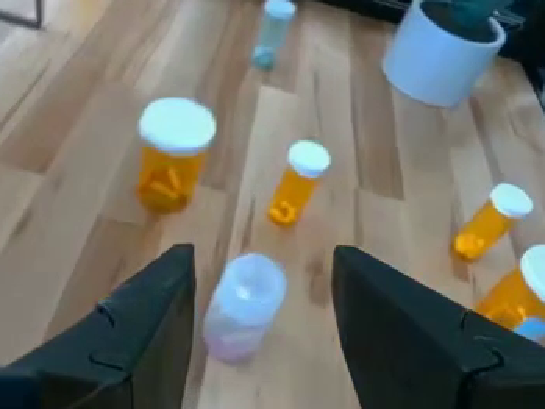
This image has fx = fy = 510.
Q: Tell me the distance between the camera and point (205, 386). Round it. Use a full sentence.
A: The estimated depth of point (205, 386) from the camera is 27 centimetres.
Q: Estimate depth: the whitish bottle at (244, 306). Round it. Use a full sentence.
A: From the look of it, the whitish bottle at (244, 306) is 25 centimetres from the camera.
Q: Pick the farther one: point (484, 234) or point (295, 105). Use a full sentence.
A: Seen from the camera, of point (484, 234) and point (295, 105) the further one is point (295, 105).
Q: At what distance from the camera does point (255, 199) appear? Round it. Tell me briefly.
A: The picture puts point (255, 199) at a depth of 37 centimetres.
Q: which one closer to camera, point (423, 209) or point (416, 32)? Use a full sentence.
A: For point (423, 209) versus point (416, 32), closer to the camera is point (423, 209).
